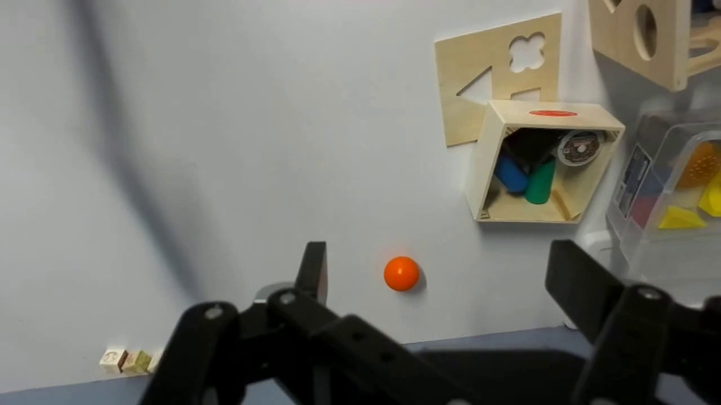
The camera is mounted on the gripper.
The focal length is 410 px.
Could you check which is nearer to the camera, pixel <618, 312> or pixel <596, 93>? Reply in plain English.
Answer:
Pixel <618, 312>.
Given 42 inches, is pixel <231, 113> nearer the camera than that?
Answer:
yes
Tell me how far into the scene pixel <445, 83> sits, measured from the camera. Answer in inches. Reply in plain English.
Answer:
Maybe 18.1 inches.
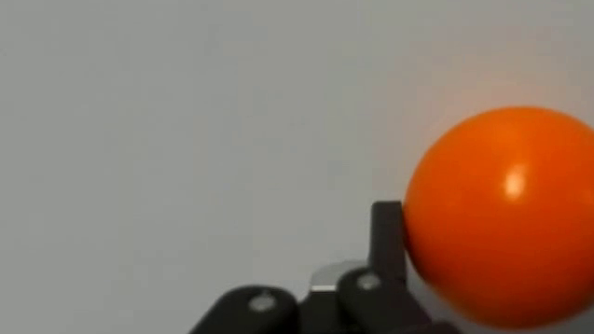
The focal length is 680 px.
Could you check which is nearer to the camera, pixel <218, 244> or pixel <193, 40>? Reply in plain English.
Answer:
Pixel <193, 40>.
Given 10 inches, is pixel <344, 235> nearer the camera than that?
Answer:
yes
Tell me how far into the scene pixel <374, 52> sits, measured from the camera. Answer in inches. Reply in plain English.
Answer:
Maybe 6.5 inches.
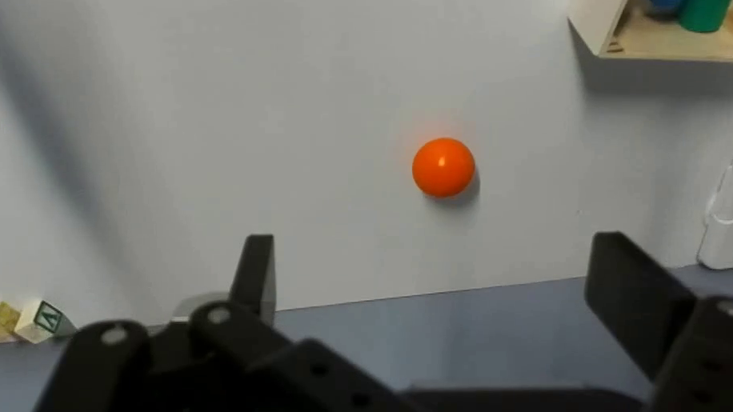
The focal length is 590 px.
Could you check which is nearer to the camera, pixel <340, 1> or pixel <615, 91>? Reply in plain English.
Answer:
Pixel <340, 1>.
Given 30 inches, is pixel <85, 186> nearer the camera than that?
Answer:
yes
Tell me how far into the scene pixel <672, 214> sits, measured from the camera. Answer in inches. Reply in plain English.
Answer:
Maybe 23.2 inches.
